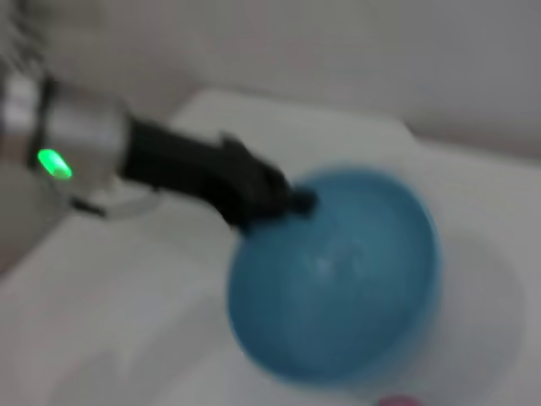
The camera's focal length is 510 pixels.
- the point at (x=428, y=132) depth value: 0.544 metres
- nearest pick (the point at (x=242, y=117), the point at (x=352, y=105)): the point at (x=352, y=105)
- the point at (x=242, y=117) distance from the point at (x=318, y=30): 0.192 metres
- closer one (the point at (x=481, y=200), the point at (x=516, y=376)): the point at (x=516, y=376)
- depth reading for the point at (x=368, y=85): 0.548 metres
